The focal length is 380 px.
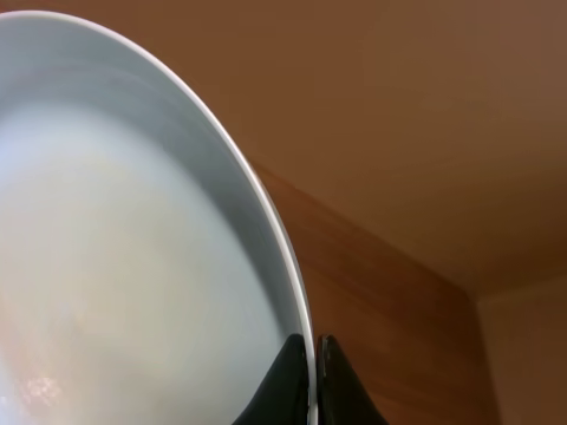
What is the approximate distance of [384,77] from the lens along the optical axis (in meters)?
0.39

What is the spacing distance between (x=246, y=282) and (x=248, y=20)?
31.3 centimetres

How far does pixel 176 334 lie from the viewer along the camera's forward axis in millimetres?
115

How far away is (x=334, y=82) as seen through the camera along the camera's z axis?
39.6cm

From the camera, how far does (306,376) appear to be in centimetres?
7.5

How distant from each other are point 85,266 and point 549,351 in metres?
0.80

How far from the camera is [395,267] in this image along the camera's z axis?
63.7cm

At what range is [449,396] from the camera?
0.59 meters

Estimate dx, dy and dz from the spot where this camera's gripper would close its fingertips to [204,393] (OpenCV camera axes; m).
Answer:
(-0.029, 0.017, 0.017)

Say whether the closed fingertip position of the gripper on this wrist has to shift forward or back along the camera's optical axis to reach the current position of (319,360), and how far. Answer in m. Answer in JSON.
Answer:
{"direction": "back", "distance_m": 0.017}

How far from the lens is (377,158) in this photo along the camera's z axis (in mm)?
484

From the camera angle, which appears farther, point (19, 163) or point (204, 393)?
point (19, 163)

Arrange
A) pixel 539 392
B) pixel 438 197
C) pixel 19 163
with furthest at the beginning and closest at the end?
pixel 539 392 → pixel 438 197 → pixel 19 163

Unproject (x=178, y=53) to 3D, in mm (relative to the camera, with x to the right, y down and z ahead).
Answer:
(-102, -157, 384)

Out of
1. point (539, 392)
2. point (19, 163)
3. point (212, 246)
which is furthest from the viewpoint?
point (539, 392)

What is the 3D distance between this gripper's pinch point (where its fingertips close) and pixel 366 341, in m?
0.45

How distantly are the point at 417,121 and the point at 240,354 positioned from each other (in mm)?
392

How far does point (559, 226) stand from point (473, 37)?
1.300ft

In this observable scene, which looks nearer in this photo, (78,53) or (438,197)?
(78,53)

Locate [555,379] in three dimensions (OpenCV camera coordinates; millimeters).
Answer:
(479, 295, 636)

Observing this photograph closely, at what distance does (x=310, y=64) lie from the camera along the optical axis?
0.38 metres

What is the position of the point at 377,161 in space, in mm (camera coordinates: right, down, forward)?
(122, -66, 489)

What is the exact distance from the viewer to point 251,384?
105 millimetres

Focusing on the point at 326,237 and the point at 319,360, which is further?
the point at 326,237

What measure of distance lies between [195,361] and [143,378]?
0.02m

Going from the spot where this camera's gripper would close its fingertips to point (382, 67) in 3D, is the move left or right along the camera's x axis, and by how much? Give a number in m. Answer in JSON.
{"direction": "right", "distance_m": 0.093}

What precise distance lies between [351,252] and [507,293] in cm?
40.8
